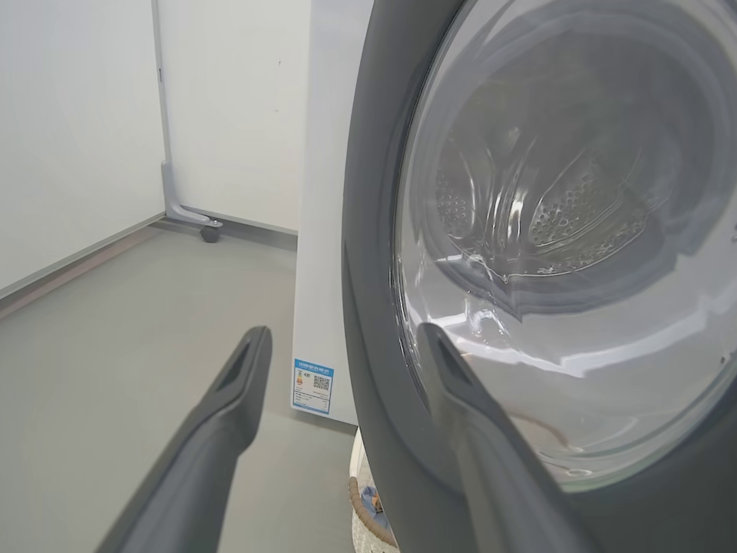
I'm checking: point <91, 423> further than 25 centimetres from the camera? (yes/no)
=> yes
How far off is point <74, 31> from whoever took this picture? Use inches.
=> approximately 26.0 inches
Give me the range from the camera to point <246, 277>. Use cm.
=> approximately 97.0 centimetres
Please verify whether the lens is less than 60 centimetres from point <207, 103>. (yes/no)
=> no
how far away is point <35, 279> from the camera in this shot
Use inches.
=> approximately 28.9 inches
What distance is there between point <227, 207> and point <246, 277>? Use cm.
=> approximately 22.9 centimetres
